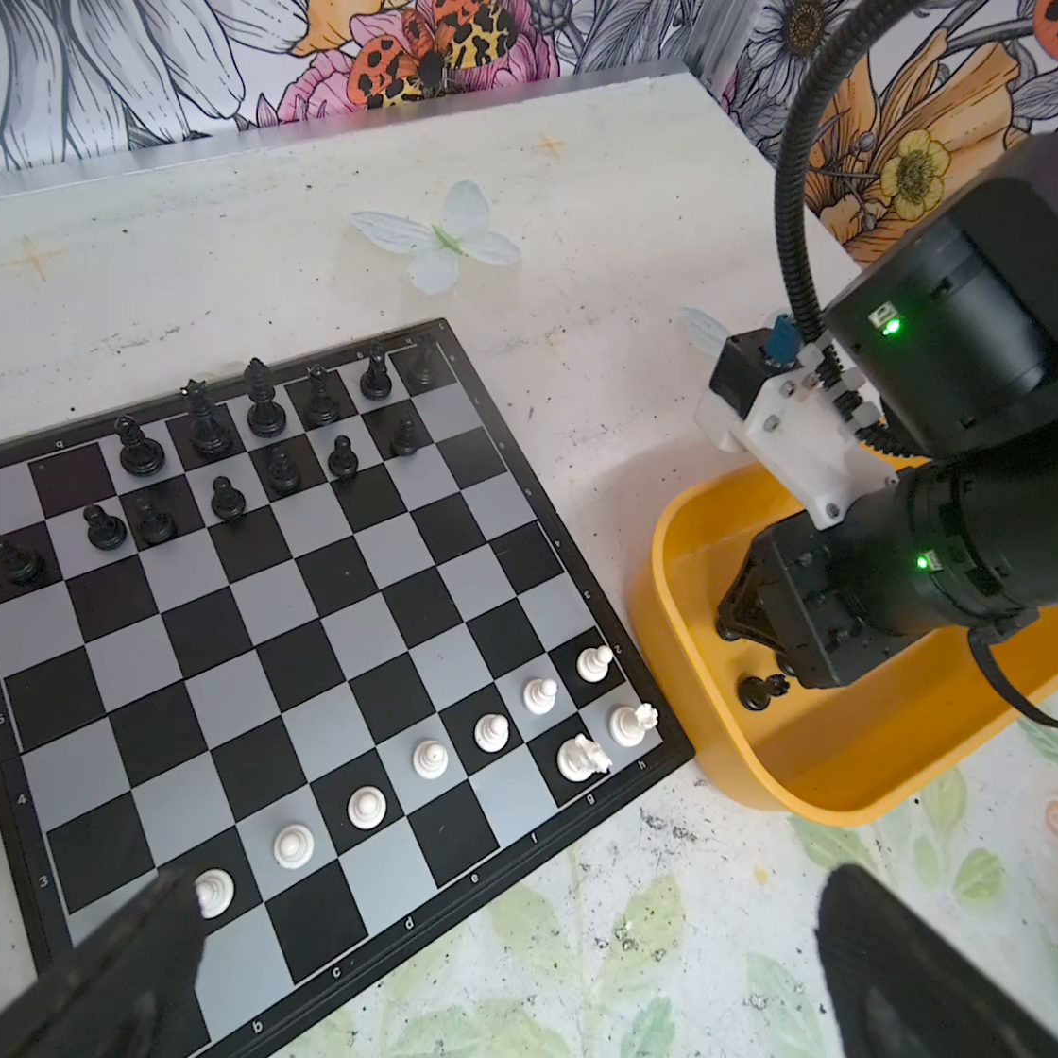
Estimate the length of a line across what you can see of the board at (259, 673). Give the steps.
Real size: about 28.3 cm
Edge pixels: (110, 415), (419, 948)
Size in the image = sqrt((419 - 110)^2 + (948 - 415)^2) = 616 px
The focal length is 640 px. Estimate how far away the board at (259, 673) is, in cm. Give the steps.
Depth = focal length * real size / size in the image = 640 * 28.3 / 616 = 29.4 cm
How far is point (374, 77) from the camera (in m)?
0.507
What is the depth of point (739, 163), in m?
0.579
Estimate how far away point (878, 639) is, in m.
0.265
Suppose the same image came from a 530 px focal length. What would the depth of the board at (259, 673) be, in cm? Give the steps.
Depth = focal length * real size / size in the image = 530 * 28.3 / 616 = 24.3 cm
